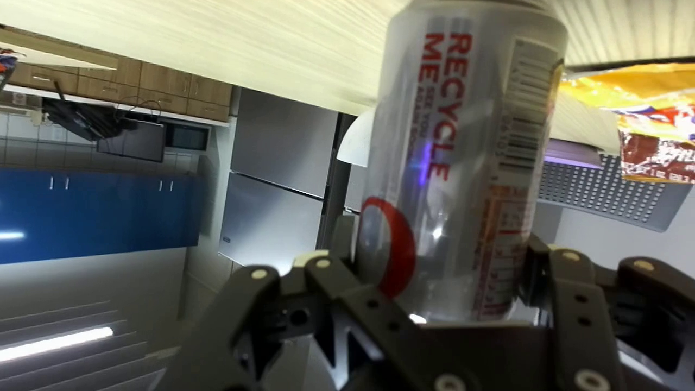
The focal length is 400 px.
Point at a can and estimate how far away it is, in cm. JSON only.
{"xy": [474, 53], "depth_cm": 10.7}
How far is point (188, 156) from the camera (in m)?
4.85
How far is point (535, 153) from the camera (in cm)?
11.7
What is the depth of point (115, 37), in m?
0.38
